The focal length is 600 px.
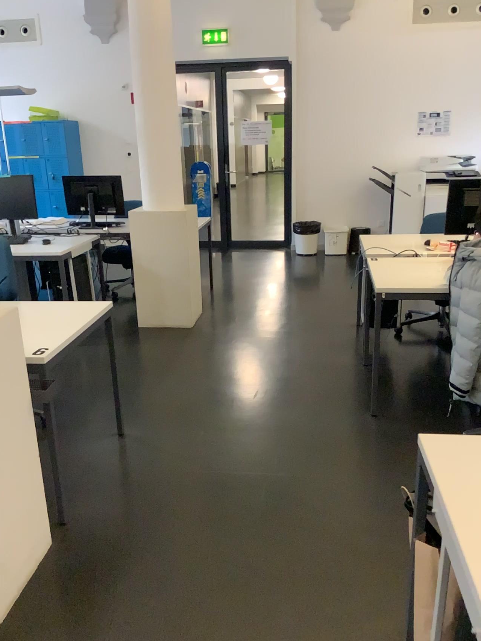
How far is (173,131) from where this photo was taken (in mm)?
4688

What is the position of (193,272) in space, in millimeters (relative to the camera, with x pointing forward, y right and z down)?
(4928, -386, -395)

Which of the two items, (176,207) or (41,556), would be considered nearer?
(41,556)

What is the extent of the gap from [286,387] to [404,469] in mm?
1080

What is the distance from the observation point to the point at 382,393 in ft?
10.8

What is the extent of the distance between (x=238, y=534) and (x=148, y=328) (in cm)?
278

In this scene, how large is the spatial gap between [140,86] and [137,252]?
127 centimetres

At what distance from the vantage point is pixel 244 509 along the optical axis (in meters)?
2.50

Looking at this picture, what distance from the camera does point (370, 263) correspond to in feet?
11.8

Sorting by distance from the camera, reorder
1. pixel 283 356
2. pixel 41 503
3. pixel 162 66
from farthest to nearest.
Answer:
pixel 162 66
pixel 283 356
pixel 41 503

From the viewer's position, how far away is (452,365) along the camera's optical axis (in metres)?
2.85

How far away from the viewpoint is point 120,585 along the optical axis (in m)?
2.08

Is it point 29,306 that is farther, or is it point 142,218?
point 142,218

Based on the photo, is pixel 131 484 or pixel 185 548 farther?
pixel 131 484

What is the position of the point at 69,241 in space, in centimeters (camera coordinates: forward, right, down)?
(482, -137, -64)

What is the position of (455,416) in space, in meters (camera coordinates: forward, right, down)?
(3.22, 1.15, 0.51)

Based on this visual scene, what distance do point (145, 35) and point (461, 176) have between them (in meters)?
2.48

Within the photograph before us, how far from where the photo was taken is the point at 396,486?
8.76 ft

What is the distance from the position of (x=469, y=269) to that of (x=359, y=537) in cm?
130

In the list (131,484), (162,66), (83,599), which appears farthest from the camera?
(162,66)

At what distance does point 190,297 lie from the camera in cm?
495

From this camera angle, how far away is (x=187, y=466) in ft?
9.30

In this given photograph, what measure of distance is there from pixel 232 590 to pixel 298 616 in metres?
0.24
